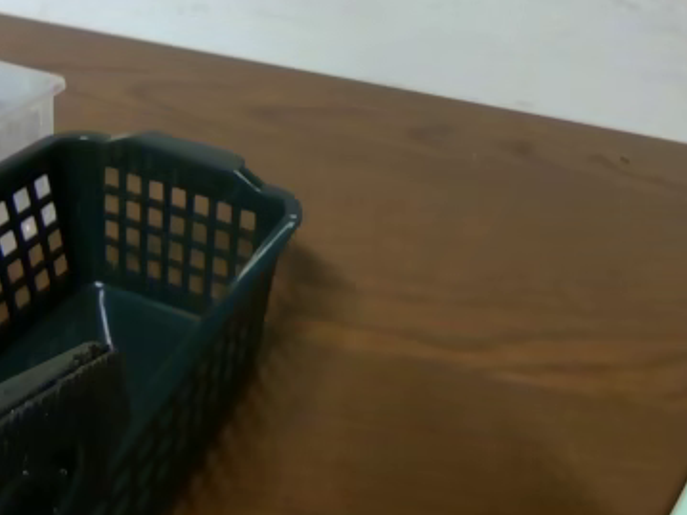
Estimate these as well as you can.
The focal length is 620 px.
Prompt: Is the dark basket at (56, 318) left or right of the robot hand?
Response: The side of the gripper that the dark basket at (56, 318) is on is the left.

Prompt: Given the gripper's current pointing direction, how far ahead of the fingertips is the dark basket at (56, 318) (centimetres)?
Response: The gripper's remaining advance to be level with the dark basket at (56, 318) is 17.4 centimetres.

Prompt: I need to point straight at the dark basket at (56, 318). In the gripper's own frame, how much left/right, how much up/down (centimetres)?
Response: In the gripper's own frame, pointing the fingers straight at the dark basket at (56, 318) calls for a shift of 17.6 centimetres to the left and 12.0 centimetres down.

